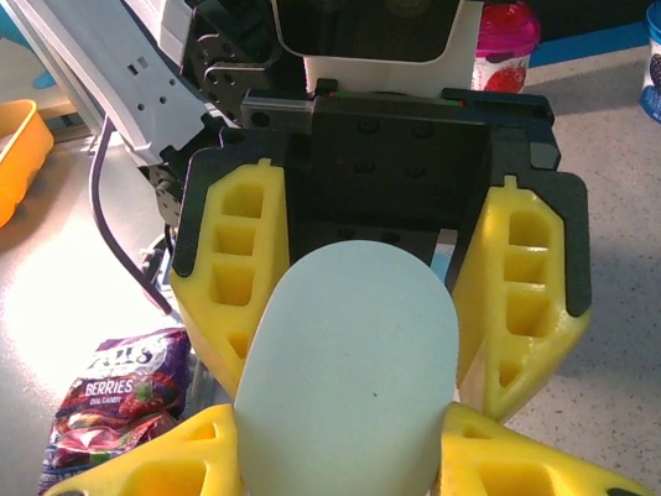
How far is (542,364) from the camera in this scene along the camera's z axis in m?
0.11

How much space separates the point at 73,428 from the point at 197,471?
1.233 ft

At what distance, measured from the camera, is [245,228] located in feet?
0.41

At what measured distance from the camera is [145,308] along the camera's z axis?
0.50 m

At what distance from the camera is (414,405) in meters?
0.09

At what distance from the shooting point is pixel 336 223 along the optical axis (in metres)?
0.17

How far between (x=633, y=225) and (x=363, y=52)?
416 mm

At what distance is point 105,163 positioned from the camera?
0.71 meters

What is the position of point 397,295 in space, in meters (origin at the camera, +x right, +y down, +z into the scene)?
(0.014, 0.010, 0.099)

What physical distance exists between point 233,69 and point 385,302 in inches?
7.30

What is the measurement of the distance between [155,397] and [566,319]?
342mm

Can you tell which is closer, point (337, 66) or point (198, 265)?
point (198, 265)

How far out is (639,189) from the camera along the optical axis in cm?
46.1

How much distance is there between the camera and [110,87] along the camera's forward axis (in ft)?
1.17

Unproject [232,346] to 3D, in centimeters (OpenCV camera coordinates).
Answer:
(-2.3, 2.3, 11.4)

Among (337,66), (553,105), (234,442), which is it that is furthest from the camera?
(553,105)

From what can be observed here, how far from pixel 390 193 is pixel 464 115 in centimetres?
3.5

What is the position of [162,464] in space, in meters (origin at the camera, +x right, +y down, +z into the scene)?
(-0.025, 0.032, 0.071)

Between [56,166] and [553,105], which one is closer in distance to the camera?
[553,105]

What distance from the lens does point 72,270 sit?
56.4 centimetres

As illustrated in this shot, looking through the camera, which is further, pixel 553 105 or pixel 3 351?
pixel 553 105

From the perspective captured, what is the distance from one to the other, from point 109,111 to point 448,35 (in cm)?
34.2

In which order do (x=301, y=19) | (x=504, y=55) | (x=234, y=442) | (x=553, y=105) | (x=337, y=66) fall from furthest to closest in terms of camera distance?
(x=553, y=105) > (x=504, y=55) > (x=337, y=66) > (x=301, y=19) > (x=234, y=442)
